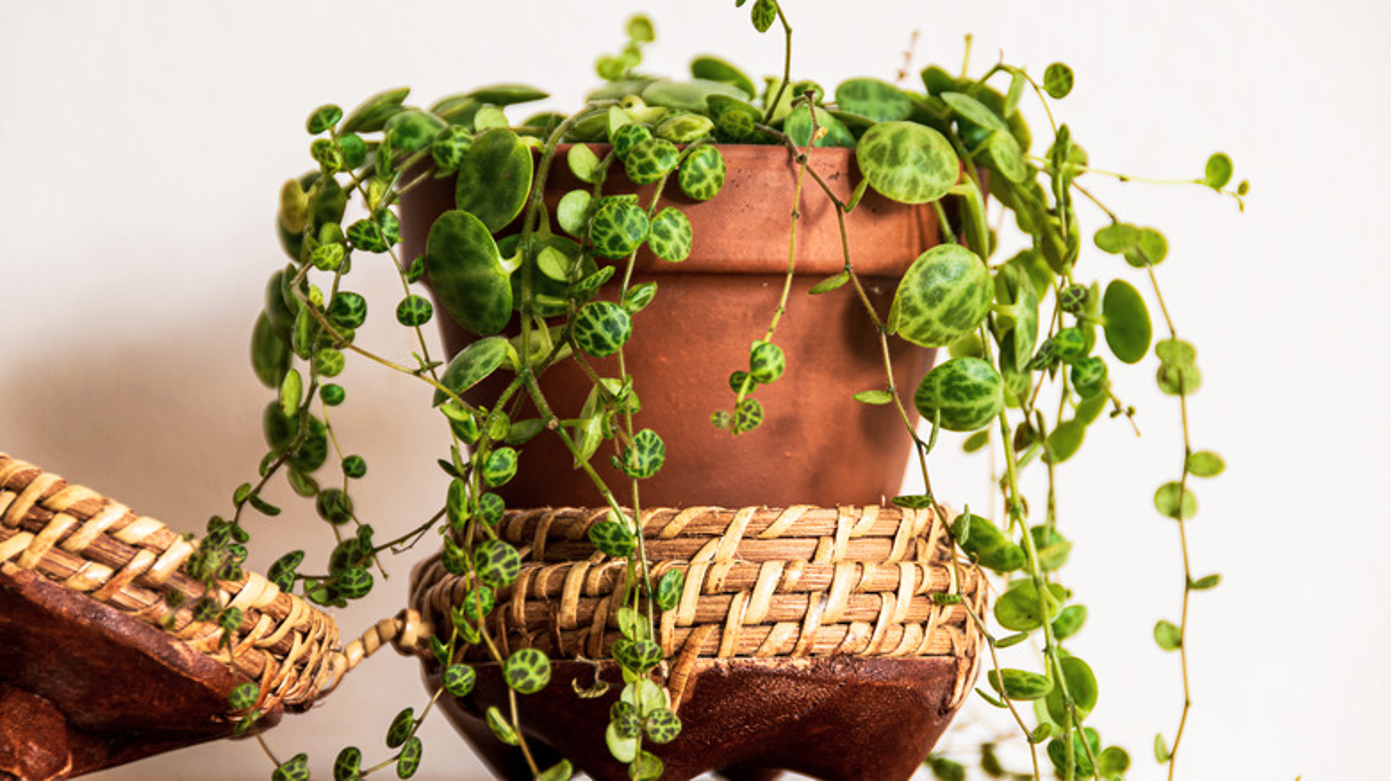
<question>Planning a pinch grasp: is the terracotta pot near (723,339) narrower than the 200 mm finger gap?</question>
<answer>yes</answer>
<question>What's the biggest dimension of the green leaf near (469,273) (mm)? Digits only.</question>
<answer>28</answer>
